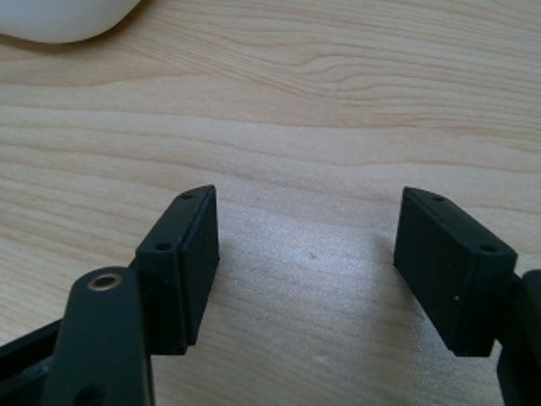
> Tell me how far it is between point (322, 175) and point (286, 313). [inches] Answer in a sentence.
The actual distance between point (322, 175) and point (286, 313) is close to 1.8 in.
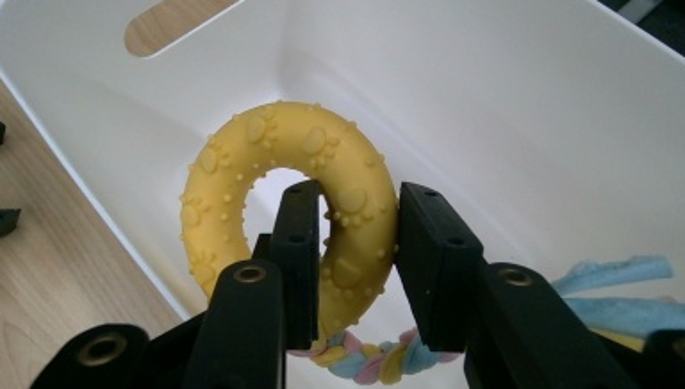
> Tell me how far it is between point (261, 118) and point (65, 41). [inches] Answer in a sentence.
The actual distance between point (261, 118) and point (65, 41) is close to 4.9 in.
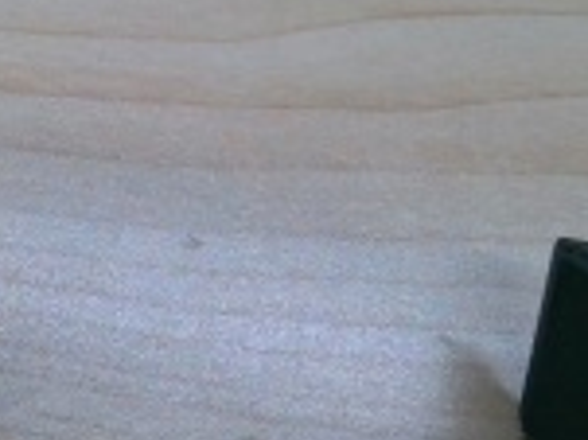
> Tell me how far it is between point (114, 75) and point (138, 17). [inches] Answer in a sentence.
The actual distance between point (114, 75) and point (138, 17) is close to 0.5 in.
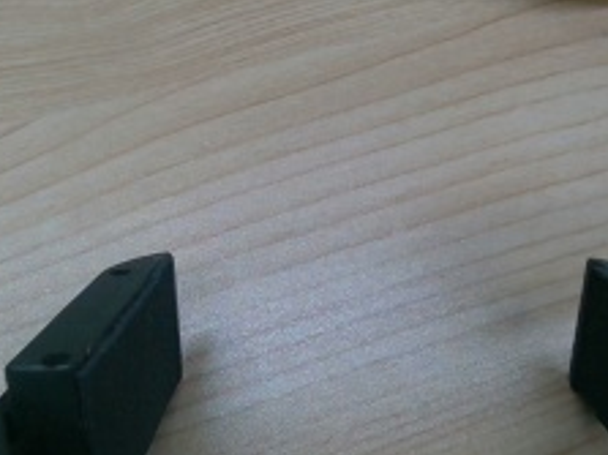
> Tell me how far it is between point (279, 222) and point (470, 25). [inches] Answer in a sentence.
The actual distance between point (279, 222) and point (470, 25) is close to 3.0 in.
